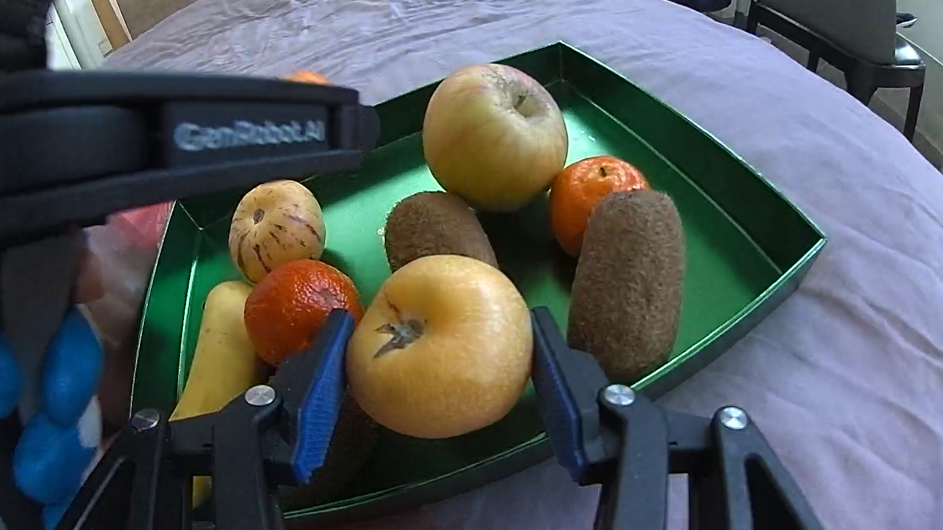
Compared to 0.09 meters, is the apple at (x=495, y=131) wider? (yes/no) No
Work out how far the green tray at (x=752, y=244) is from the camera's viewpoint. ~0.142 meters
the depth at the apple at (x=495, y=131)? ~0.156 meters
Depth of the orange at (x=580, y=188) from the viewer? ~0.150 meters
